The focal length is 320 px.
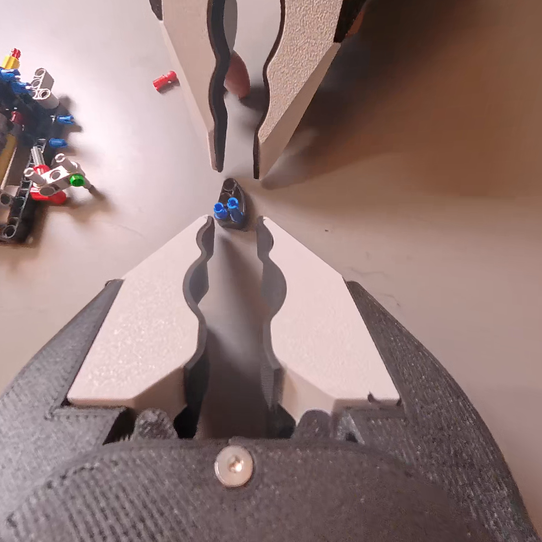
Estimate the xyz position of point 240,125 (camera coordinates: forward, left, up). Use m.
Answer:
(0.169, 0.018, 0.081)

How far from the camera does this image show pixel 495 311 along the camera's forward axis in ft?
0.483

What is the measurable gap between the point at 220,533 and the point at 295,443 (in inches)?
0.67

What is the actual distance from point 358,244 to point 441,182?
0.051m

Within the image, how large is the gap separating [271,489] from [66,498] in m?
0.030

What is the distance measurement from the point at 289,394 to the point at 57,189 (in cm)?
15.4

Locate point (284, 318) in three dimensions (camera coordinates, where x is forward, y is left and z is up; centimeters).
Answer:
(8.5, -0.2, -1.2)

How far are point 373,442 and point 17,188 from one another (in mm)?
195

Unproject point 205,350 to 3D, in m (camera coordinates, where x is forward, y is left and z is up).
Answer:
(0.075, 0.016, -0.019)

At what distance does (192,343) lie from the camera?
0.075m

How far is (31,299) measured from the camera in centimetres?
15.0

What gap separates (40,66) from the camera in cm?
18.2

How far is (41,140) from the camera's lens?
0.161 meters

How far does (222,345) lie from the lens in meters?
0.145

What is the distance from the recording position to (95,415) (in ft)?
0.194

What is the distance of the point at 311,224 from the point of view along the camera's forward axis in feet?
0.515

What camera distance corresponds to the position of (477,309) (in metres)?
0.147
